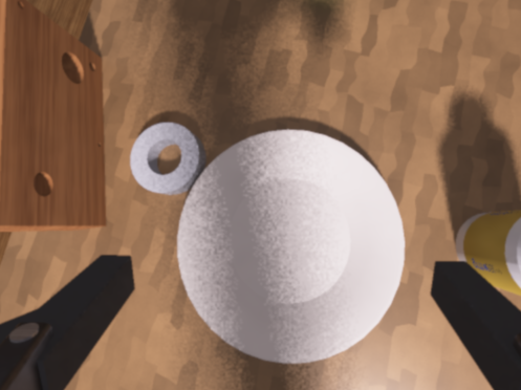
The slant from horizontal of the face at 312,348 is 23 degrees.
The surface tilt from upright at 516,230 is 1 degree.
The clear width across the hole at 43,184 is 1.8 cm.
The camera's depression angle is 79 degrees.
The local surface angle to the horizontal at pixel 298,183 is 2 degrees.
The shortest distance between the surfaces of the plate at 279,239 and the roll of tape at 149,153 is 0.6 cm.
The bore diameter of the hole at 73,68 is 2.7 cm.
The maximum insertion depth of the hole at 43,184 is 0.7 cm.
